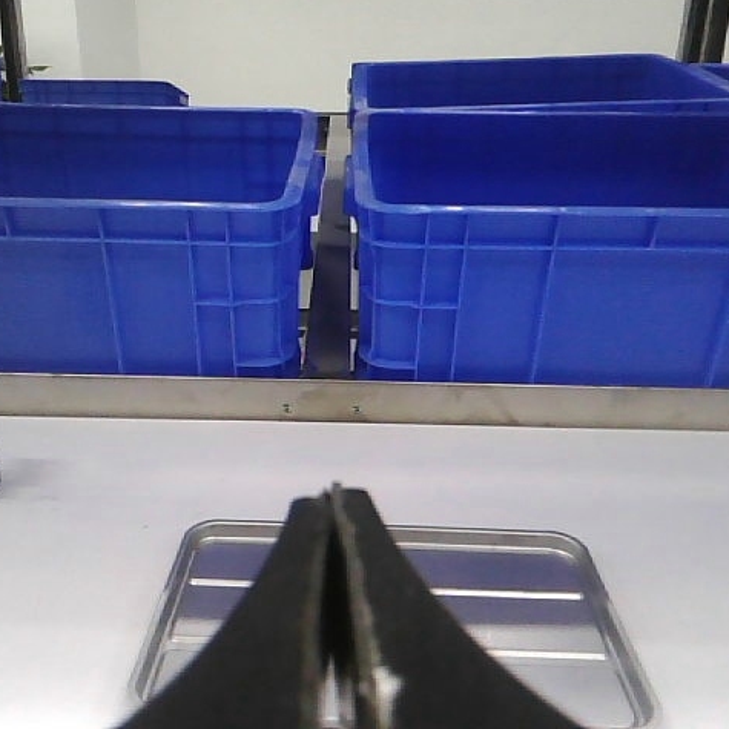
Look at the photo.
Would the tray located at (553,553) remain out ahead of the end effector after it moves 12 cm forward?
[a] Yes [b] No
a
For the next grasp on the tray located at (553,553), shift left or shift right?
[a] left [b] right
b
